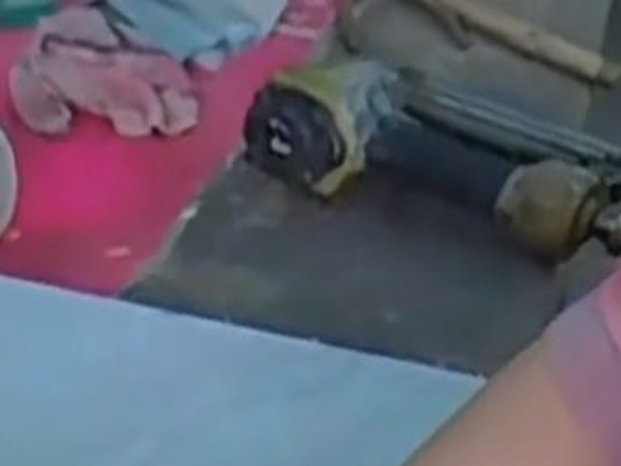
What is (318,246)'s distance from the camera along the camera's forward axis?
2.408 ft

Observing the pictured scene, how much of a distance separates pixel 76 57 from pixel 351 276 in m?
0.283

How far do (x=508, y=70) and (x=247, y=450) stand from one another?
0.455 m

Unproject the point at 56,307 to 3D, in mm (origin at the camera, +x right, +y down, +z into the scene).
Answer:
(-125, 36, 653)

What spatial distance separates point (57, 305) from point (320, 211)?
18.2 cm

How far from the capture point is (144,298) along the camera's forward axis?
2.232ft

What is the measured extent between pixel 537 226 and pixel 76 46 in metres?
0.347

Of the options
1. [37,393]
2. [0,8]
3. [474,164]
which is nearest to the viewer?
[37,393]

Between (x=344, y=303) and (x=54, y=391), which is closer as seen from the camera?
(x=54, y=391)

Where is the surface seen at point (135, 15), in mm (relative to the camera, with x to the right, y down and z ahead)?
(-125, -155, 966)

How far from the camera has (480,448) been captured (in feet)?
1.264

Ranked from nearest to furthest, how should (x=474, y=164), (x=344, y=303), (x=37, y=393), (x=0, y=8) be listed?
(x=37, y=393)
(x=344, y=303)
(x=474, y=164)
(x=0, y=8)

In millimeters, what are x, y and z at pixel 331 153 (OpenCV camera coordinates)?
(12, -45, 758)

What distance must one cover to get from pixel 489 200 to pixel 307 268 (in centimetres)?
11.1

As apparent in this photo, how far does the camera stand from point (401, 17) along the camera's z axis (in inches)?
40.21

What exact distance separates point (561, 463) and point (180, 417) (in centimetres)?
25.2

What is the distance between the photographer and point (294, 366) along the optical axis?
2.048 ft

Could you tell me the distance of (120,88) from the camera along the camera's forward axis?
34.21 inches

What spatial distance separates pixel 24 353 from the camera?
60.2 cm

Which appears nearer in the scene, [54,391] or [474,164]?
[54,391]

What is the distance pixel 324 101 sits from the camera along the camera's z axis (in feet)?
2.457

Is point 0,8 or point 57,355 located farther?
point 0,8

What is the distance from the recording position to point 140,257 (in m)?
0.720
